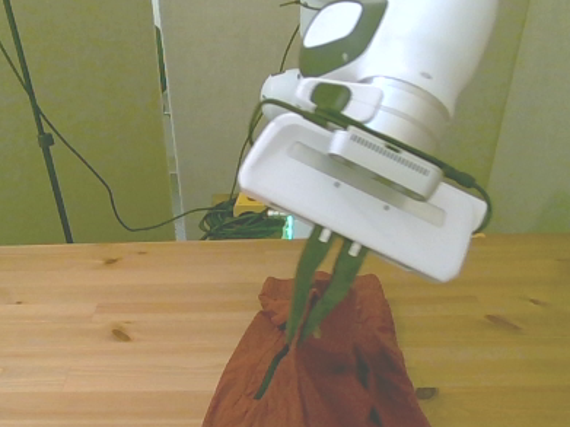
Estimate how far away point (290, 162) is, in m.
0.477
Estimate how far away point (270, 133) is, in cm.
47.2
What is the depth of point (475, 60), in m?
0.475
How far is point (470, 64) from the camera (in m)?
0.469
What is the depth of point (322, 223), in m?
0.483
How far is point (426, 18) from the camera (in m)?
0.456
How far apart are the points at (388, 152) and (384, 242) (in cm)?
7.4
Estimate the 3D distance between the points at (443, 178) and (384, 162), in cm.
6.6
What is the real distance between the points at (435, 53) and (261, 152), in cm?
15.8
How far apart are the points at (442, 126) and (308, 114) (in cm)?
11.1
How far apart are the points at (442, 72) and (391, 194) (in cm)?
10.4
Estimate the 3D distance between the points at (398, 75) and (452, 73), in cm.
4.6
